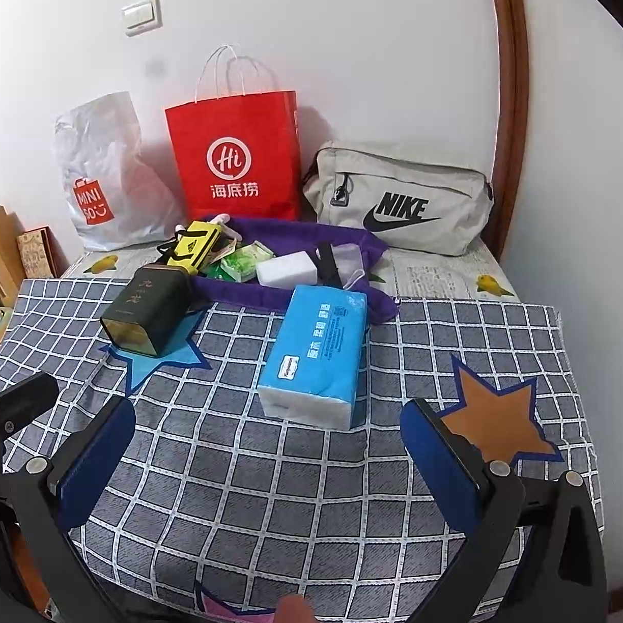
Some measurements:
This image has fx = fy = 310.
For the blue tissue pack, the width is 86mm.
Comparing the blue tissue pack and the purple cloth at [285, 237], the more distant object is the purple cloth.
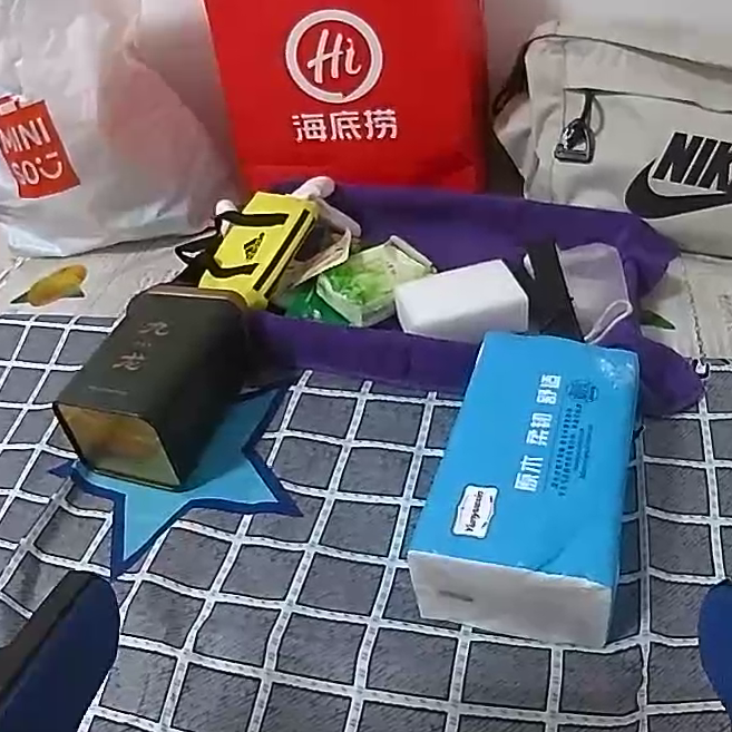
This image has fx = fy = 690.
Comparing the blue tissue pack and the purple cloth at [460, 228], the more distant object is the purple cloth.
